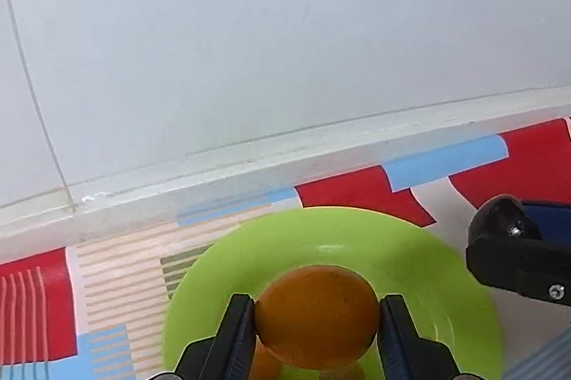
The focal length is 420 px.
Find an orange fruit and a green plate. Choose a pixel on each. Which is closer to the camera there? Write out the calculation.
Orange fruit: pixel (319, 313), depth ≈ 10.6 cm
Green plate: pixel (395, 254), depth ≈ 31.3 cm
Comparison: 10.6 < 31.3
Closer: orange fruit
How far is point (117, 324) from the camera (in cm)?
27.2
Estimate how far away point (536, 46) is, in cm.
41.1
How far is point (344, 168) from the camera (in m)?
0.381
